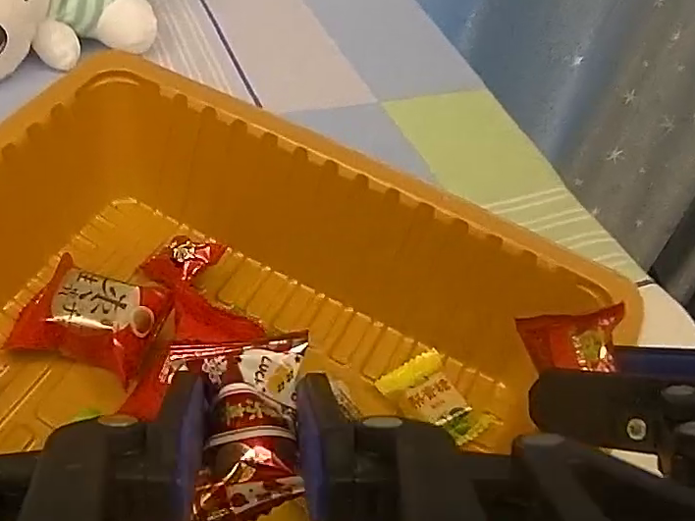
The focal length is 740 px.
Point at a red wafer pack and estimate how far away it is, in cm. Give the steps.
Position in the image: (89, 318)
Edge pixels: (75, 360), (105, 277)
Size in the image = √((105 − 75)² + (360 − 277)²) = 88 px
Actual size ≈ 3.6 cm
Depth = focal length × actual size ÷ size in the image = 740 × 3.6 ÷ 88 = 30.3 cm
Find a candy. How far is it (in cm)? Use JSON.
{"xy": [559, 340], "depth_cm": 18.9}
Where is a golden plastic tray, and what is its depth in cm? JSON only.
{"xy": [128, 154], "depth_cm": 35.3}
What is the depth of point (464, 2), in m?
0.842
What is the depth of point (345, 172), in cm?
30.4
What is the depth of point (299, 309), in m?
0.328
